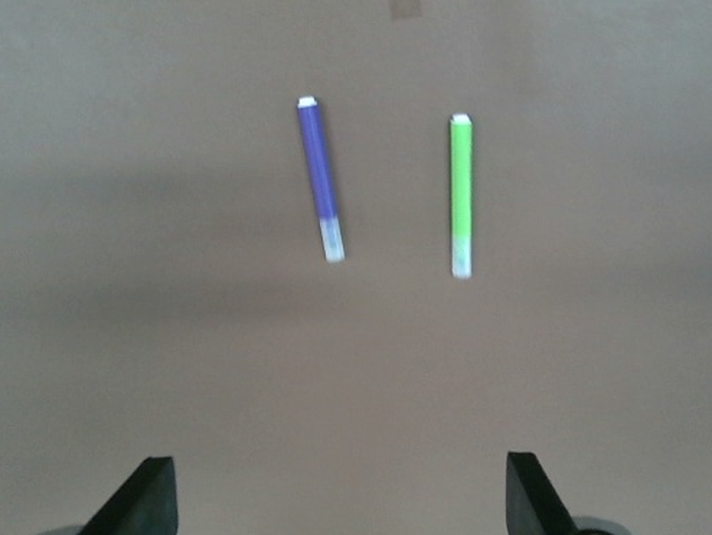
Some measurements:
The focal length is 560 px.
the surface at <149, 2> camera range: 42 cm
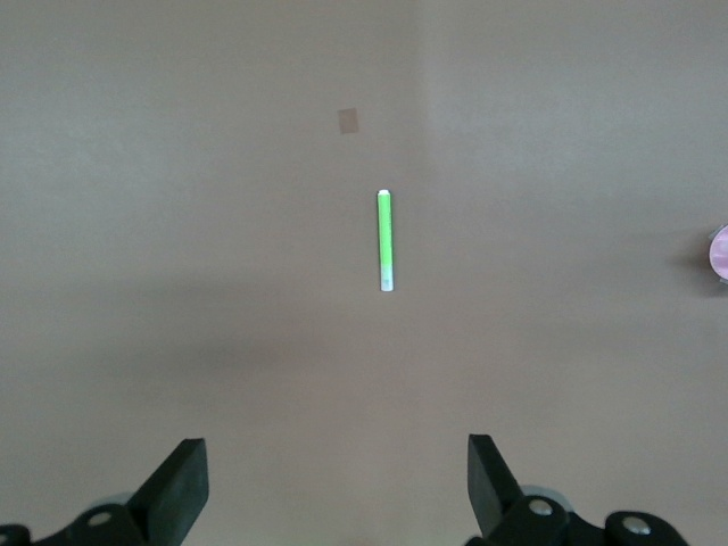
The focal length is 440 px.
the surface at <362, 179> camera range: 57 cm
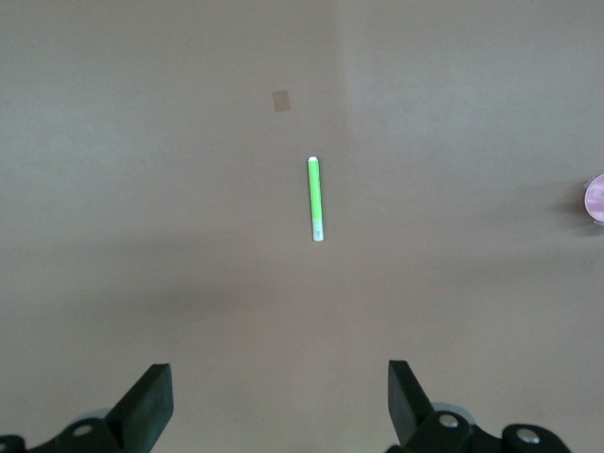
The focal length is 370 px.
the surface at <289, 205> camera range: 59 cm
